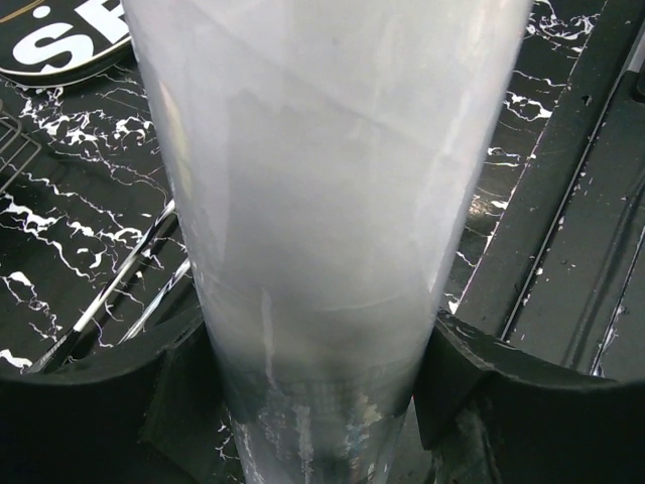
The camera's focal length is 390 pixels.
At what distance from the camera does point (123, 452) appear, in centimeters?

It's 6.3cm away.

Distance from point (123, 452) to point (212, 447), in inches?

Close to 2.3in.

